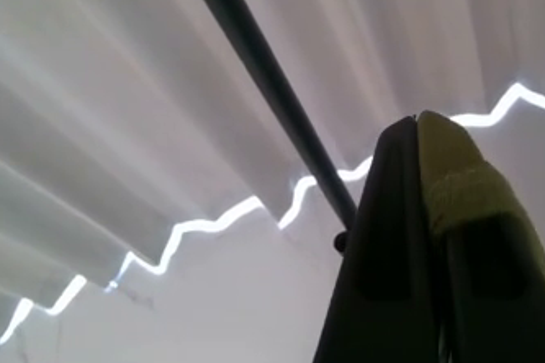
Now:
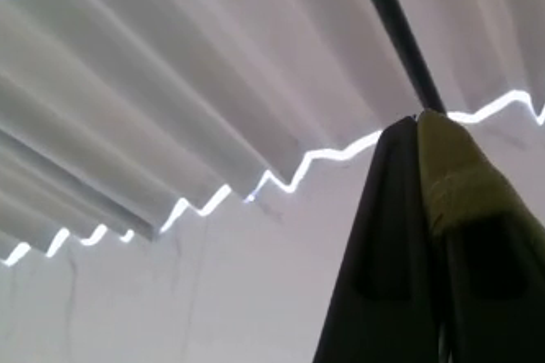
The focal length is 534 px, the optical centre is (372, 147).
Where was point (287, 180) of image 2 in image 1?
[154, 260]
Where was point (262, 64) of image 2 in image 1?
[113, 137]
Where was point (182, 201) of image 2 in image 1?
[25, 303]
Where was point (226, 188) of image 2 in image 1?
[80, 279]
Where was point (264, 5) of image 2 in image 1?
[109, 72]
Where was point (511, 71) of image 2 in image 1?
[385, 118]
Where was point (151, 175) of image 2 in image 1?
out of view
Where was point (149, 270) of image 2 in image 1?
out of view
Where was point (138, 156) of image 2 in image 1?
out of view
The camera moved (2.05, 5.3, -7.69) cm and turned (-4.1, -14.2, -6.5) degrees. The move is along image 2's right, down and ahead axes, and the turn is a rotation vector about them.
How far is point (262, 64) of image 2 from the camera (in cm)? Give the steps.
In image 1: (113, 137)
Lens distortion: small
Corrected for the turn = (113, 137) rotated by (4.1, 14.2, 6.5) degrees = (265, 81)
Disparity in y = 81 - 64 = 17 px
Pixels from centre = 81 - 147 = -66 px
Depth = (focal length × move down - pixels from centre × move ahead) / disparity = (534 × 5.3 - (-66) × (-7.69)) / 17 = (2830.2 - 507.54) / 17 = 2322.66 / 17 = 136.6 cm
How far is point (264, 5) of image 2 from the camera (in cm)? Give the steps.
In image 1: (109, 72)
Lens distortion: small
Corrected for the turn = (109, 72) rotated by (4.1, 14.2, 6.5) degrees = (267, 20)
Disparity in y = 20 - 5 = 15 px
Pixels from centre = 20 - 147 = -127 px
Depth = (focal length × move down - pixels from centre × move ahead) / disparity = (534 × 5.3 - (-127) × (-7.69)) / 15 = (2830.2 - 976.63) / 15 = 1853.57 / 15 = 123.6 cm
